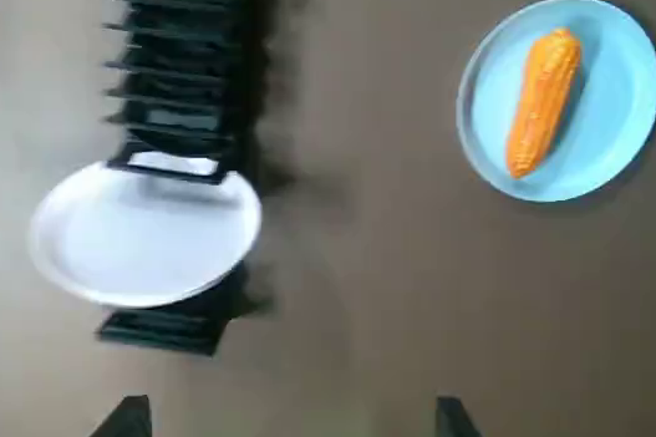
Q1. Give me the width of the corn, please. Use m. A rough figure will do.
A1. approximately 0.04m

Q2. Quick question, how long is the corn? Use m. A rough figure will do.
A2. approximately 0.13m

